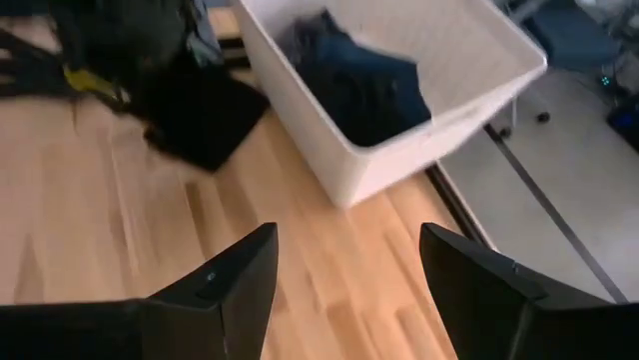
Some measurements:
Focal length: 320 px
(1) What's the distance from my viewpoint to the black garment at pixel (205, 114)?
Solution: 563 millimetres
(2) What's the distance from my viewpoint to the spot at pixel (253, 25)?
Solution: 430 millimetres
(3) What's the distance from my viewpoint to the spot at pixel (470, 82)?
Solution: 518 millimetres
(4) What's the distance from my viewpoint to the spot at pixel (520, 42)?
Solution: 430 millimetres
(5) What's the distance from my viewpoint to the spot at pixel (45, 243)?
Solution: 419 millimetres
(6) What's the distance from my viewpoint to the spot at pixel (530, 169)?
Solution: 1928 millimetres
